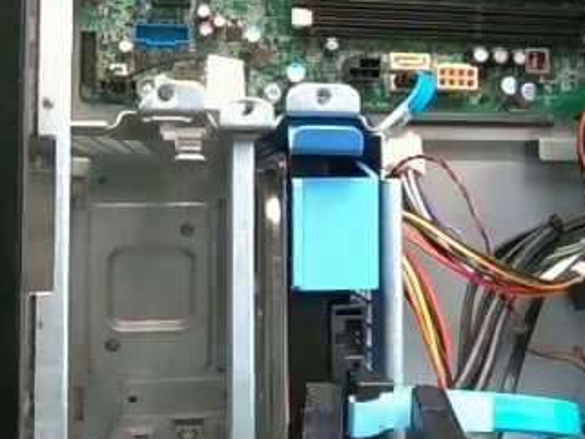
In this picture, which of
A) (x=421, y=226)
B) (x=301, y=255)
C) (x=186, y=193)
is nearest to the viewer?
(x=301, y=255)

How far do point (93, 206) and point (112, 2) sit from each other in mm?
87

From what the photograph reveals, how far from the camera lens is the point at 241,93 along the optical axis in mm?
251

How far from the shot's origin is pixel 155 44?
294mm

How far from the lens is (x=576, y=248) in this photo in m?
0.292

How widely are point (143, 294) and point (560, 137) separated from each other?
0.669ft

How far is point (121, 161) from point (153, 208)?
0.081 ft

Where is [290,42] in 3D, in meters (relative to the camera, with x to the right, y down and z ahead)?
(-0.001, -0.076, 0.306)

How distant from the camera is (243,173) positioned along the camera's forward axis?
0.168m

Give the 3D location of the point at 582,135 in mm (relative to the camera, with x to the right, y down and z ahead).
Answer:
(129, -37, 313)

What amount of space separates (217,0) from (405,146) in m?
0.103

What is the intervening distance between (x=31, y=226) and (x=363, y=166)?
0.247ft

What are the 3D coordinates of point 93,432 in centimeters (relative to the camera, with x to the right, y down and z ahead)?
(-8.3, 8.8, 31.3)

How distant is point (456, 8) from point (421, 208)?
0.091 m

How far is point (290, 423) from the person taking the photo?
17.4 cm

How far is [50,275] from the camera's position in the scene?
15.0 cm

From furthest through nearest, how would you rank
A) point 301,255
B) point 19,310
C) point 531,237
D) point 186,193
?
1. point 186,193
2. point 531,237
3. point 301,255
4. point 19,310

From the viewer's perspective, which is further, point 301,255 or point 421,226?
point 421,226

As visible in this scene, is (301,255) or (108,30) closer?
(301,255)

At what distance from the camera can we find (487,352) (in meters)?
0.276

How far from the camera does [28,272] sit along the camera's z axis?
0.147 meters

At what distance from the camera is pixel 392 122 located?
26.2 centimetres

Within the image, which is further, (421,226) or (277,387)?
(421,226)
